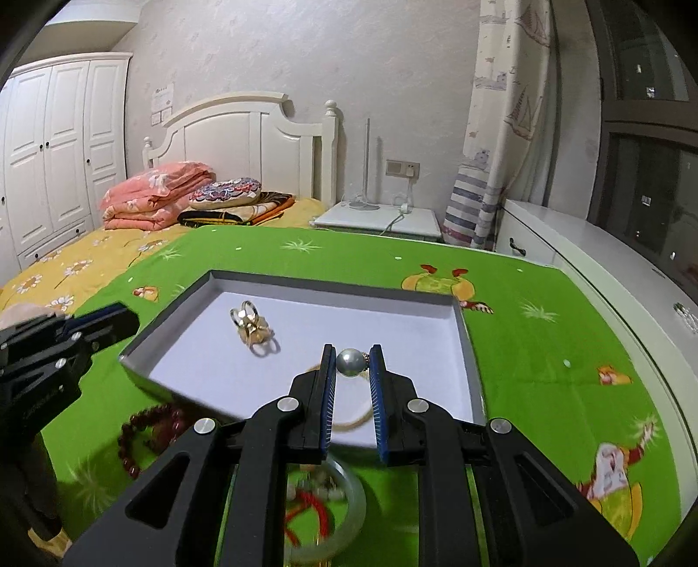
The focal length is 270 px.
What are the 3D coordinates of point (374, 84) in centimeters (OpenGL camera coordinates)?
(12.1, 103.1, -107.6)

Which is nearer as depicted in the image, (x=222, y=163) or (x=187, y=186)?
(x=187, y=186)

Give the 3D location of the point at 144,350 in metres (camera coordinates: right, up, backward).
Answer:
(-0.196, -0.059, -0.195)

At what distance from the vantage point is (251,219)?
3.533ft

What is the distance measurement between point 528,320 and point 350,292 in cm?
22.4

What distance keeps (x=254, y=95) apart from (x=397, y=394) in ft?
5.373

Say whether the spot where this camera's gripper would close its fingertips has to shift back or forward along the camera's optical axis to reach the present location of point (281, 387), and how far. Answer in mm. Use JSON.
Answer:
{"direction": "forward", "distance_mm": 70}

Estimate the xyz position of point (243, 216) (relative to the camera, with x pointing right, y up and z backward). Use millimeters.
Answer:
(-454, 302, -1050)

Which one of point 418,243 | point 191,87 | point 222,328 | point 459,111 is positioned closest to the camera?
point 222,328

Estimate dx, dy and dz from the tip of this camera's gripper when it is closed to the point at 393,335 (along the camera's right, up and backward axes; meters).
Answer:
(0.040, -0.009, -0.128)

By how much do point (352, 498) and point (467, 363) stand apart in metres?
0.137

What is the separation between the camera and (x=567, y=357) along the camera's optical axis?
0.724ft

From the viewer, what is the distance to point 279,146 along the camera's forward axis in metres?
1.306

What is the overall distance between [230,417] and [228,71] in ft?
6.085

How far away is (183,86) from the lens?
3.908ft

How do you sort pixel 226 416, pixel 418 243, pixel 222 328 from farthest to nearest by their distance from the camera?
pixel 418 243
pixel 222 328
pixel 226 416

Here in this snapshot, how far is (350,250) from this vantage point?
441 mm

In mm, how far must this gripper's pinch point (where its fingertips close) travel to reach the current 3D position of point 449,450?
80

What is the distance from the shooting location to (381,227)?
3.415 feet

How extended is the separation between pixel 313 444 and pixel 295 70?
1.634 metres

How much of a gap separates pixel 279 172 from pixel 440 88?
3.233 ft

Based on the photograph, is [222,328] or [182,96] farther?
[182,96]

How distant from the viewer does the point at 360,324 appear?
27.0 cm

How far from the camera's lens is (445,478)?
4.4 cm

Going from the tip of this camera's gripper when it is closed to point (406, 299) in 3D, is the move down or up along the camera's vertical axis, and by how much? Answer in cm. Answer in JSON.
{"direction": "up", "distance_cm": 2.5}

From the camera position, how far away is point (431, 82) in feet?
3.311

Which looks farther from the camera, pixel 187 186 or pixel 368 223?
pixel 187 186
